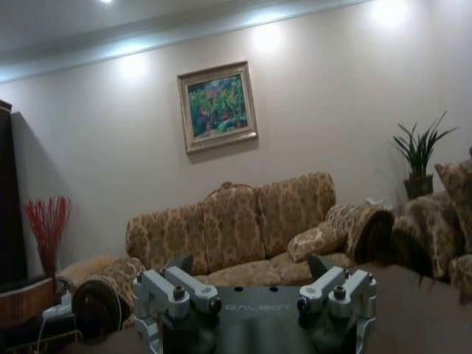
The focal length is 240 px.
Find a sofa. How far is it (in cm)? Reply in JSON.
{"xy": [243, 228], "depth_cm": 226.4}
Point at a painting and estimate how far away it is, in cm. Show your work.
Location: (217, 105)
Endpoints: (182, 113), (253, 103)
Span in pixels = √((253 - 182)² + (113 - 103)²) = 72 px
Real span ≈ 78.7 cm
Distance = focal length · real span / span in pixels = 240 · 78.7 / 72 = 262.3 cm
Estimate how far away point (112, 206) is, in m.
2.570
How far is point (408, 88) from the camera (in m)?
2.724
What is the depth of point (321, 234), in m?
1.864
